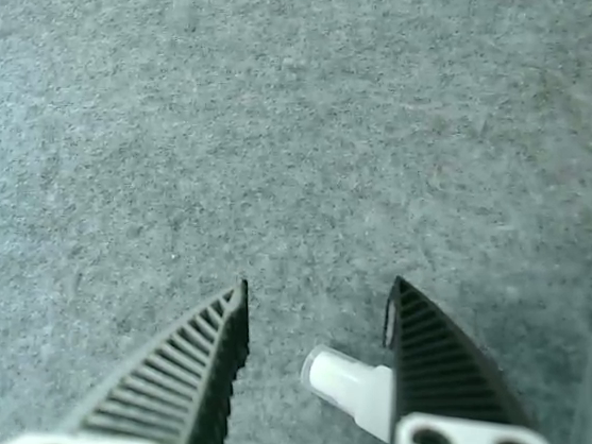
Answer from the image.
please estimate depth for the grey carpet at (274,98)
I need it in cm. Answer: 27
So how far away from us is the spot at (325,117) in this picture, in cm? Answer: 25
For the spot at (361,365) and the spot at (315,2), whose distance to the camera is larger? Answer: spot at (315,2)
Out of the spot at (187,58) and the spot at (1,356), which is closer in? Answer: spot at (1,356)
